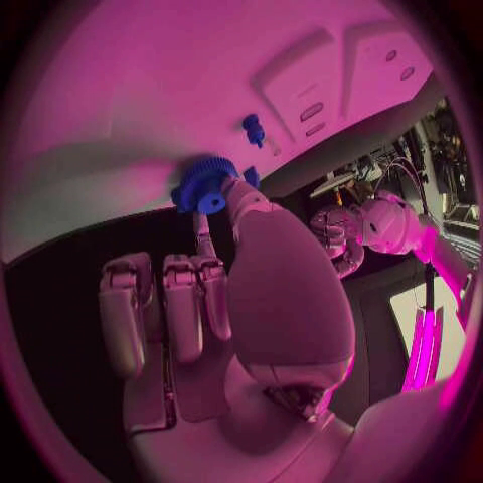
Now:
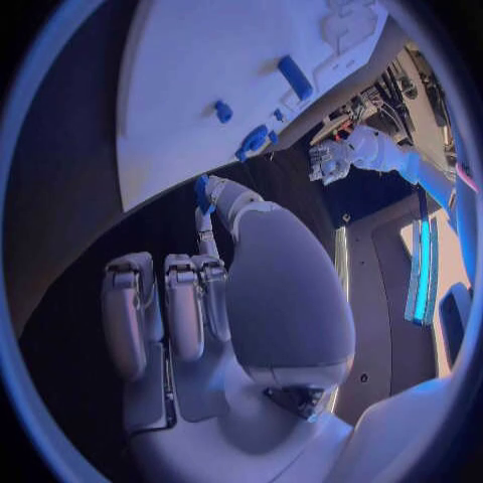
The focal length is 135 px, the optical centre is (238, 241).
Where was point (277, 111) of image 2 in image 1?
[251, 119]
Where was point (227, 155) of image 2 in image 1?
[152, 198]
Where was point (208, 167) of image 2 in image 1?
[116, 214]
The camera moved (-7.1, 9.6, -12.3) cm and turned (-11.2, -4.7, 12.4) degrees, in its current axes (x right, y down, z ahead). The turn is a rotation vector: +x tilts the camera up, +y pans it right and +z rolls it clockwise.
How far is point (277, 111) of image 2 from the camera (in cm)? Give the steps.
In image 1: (251, 119)
Lens distortion: too large to triangulate
Estimated depth ≈ 19.3 cm
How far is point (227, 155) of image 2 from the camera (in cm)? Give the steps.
In image 1: (152, 198)
Lens distortion: too large to triangulate
Estimated depth ≈ 25.1 cm
